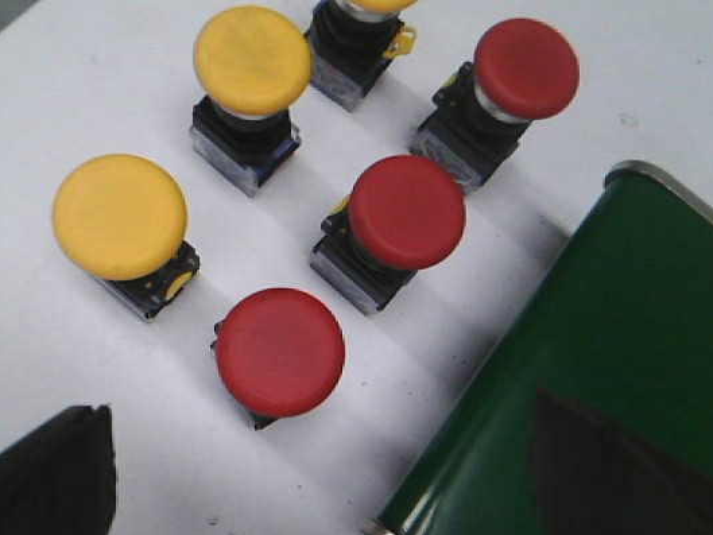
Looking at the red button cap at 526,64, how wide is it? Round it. Approx. 0.04 meters
